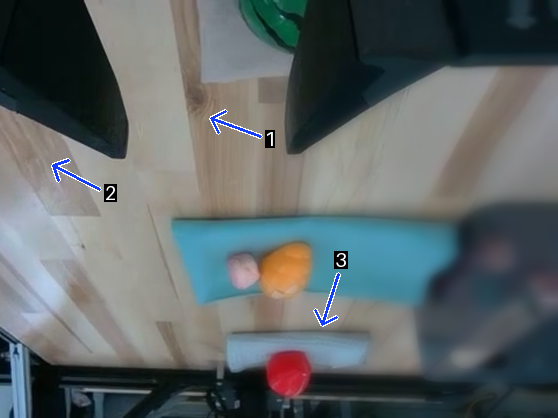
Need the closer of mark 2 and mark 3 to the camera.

Mark 2 is closest.

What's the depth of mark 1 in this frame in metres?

Estimated at 0.237 m.

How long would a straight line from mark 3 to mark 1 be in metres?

They're about 0.347 m apart.

